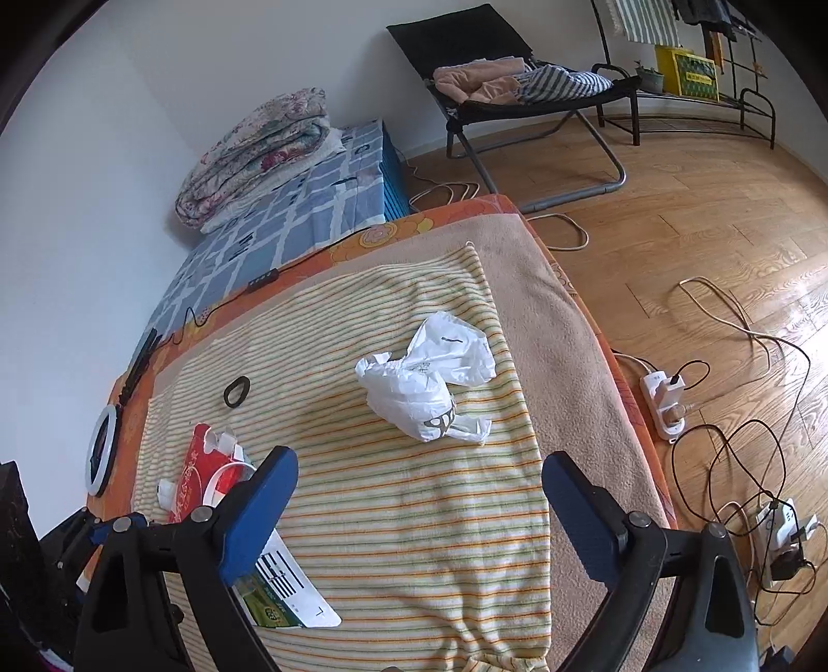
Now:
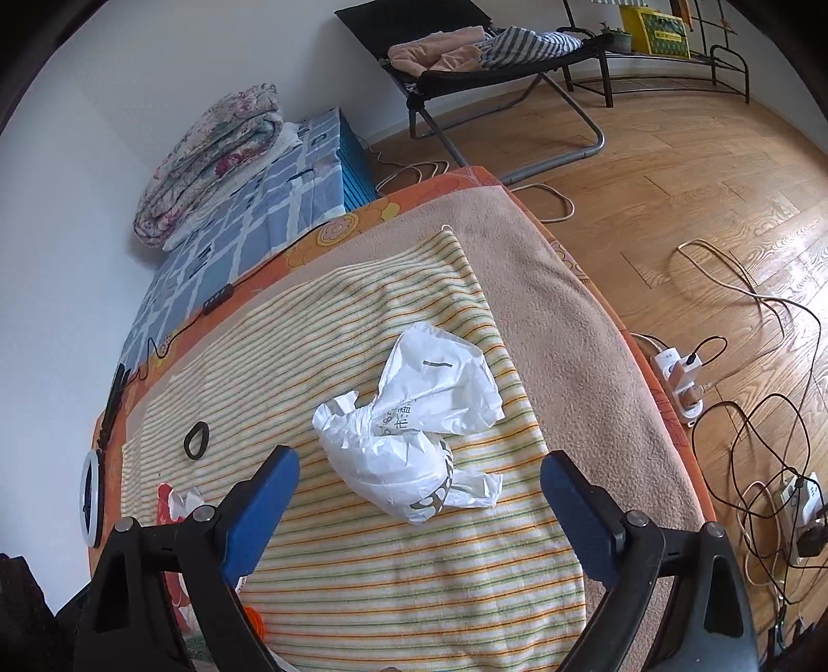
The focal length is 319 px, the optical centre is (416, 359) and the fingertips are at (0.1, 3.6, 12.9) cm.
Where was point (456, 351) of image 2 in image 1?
[466, 333]
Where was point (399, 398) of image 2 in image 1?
[422, 357]
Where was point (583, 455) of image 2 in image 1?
[554, 417]
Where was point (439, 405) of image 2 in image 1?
[451, 364]
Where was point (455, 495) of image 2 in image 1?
[454, 431]
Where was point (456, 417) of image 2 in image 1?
[461, 371]
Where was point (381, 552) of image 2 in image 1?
[391, 480]
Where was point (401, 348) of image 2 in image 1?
[426, 328]
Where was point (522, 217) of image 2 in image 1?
[531, 242]
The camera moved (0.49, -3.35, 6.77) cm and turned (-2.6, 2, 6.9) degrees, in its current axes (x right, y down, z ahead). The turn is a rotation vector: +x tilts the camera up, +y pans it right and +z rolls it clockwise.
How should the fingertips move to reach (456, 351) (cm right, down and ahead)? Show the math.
Same point in image 1: (466, 333)
Lens distortion: small
Corrected for the turn = (466, 333) rotated by (2.6, -2, -6.9) degrees = (451, 313)
Parallax in y = 313 - 351 = -38 px
Pixels from centre = 313 - 359 = -46 px
Depth = (focal length × move down - pixels from centre × move ahead) / parallax = (319 × (-3.35) - (-46) × 6.77) / (-38) = (-1068.65 - (-311.42)) / (-38) = -757.23 / (-38) = 19.9 cm
Right of the camera = (x - centre x) × depth / focal length = (456 - 416) × 19.9 / 319 = 2.5 cm
Down from the camera = (y - centre y) × depth / focal length = (351 - 359) × 19.9 / 319 = -0.5 cm
From the fingertips = (right, down, depth) - fingertips = (2.5, -0.5, 19.9) - (0.1, 3.6, 12.9) = (2.4, -4.1, 7.0) cm
Between the fingers? no
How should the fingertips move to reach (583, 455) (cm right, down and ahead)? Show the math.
Same point in image 1: (554, 417)
Lens distortion: too large to triangulate
Estimated depth ≈ 15.7 cm
Right of the camera ≈ 9.5 cm
Down from the camera ≈ 5.4 cm
From the fingertips = (right, down, depth) - fingertips = (9.5, 5.4, 15.7) - (0.1, 3.6, 12.9) = (9.4, 1.8, 2.8) cm
Between the fingers? no
